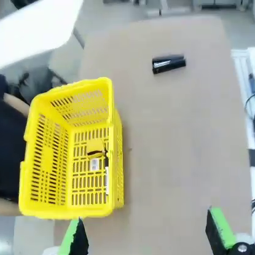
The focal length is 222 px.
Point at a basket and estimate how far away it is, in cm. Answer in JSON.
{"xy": [74, 151], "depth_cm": 73.3}
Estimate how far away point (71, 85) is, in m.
0.586
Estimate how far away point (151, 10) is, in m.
2.072
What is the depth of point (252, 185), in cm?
68.1
